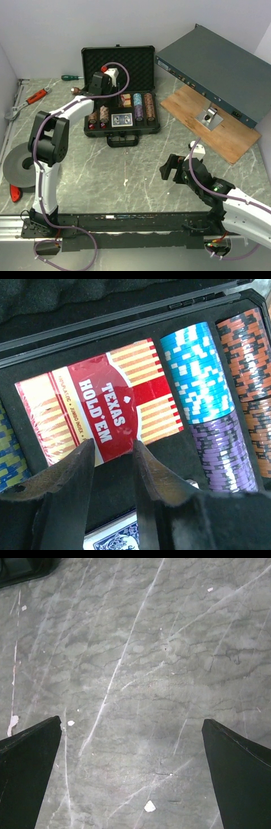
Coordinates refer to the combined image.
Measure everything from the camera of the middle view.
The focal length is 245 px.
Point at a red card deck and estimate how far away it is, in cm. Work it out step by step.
Position in the image: (104, 400)
Endpoints: (34, 432), (167, 384)
Apparent size = √((167 - 34)² + (432 - 384)²) = 141 px
True size ≈ 9.1 cm
Depth = focal length · true size / apparent size = 245 · 9.1 / 141 = 15.8 cm
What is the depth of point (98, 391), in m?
0.156
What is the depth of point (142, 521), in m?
0.083
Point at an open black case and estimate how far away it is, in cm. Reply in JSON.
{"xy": [53, 341], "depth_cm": 15.5}
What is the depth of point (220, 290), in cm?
19.0
